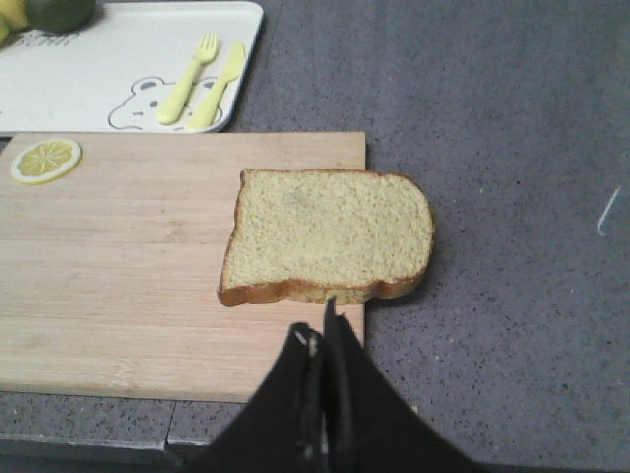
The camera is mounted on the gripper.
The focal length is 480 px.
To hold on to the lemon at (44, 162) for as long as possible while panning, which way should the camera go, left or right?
left
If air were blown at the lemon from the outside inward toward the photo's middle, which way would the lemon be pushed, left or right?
right
